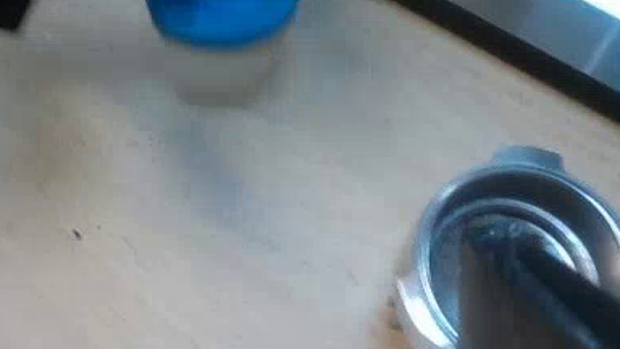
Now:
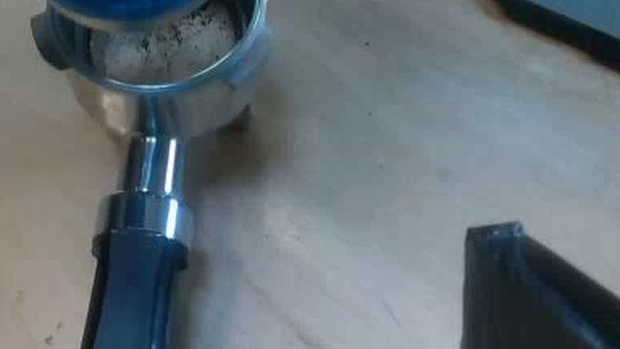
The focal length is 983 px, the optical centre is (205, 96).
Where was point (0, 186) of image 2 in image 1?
out of view
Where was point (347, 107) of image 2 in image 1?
out of view
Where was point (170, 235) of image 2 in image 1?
out of view
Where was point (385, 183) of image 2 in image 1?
out of view
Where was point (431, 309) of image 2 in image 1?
out of view
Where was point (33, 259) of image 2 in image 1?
out of view
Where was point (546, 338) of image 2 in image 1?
on the gripper
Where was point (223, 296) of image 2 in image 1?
out of view
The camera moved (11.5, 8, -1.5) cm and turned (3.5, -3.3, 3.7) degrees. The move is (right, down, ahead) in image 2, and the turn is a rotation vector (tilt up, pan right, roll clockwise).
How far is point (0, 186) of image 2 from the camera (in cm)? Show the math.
Same point in image 1: out of view, so can't triangulate
Depth ≈ 30.8 cm
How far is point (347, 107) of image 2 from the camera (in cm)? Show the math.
Same point in image 1: out of view, so can't triangulate
Depth ≈ 32.0 cm
